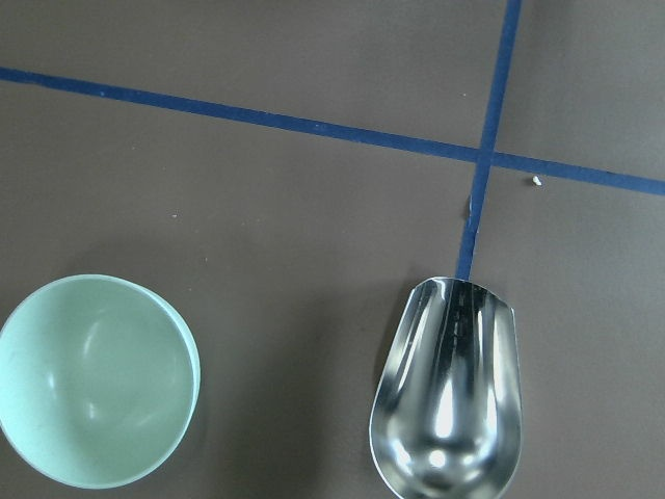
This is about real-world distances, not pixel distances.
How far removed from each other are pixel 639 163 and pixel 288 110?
0.822ft

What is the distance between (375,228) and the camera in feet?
1.134

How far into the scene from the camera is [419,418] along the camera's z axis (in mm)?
319

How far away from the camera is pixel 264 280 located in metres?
0.351

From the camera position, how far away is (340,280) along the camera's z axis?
347 millimetres

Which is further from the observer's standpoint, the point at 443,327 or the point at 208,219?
the point at 208,219

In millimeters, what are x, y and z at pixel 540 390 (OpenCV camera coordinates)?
(145, 100, 336)

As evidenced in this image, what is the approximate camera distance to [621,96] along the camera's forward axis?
13.21 inches

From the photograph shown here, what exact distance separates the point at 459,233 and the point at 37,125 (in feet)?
1.067

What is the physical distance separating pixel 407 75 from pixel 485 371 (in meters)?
0.214

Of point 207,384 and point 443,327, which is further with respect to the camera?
point 207,384

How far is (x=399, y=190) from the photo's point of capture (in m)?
0.345

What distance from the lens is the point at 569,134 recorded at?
1.108 feet

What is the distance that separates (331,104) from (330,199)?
0.069 meters

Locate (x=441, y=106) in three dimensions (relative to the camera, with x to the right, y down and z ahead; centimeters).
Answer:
(7.7, -10.1, 34.4)

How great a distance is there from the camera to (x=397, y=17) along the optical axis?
34.7 centimetres

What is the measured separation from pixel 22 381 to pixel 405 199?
29.2 centimetres

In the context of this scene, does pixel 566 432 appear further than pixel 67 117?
No

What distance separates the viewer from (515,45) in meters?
0.341

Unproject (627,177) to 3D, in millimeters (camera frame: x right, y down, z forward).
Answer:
(205, -49, 335)

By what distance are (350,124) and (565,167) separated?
155 millimetres
